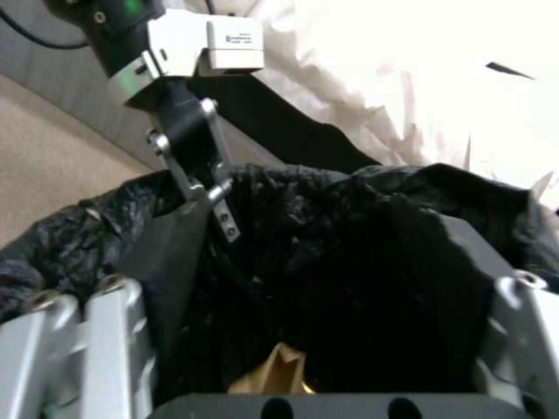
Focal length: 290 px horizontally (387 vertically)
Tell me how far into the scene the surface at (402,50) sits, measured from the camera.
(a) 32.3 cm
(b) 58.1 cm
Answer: b
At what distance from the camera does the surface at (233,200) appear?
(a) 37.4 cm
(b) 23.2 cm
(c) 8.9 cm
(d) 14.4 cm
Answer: b
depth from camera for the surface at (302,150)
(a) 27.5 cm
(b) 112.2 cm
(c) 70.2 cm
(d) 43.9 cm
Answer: c
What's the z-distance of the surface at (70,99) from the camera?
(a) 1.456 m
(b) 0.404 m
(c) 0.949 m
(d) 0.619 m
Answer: d
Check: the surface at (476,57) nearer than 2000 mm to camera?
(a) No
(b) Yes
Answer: b
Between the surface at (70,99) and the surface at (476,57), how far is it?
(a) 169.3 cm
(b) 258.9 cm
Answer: a
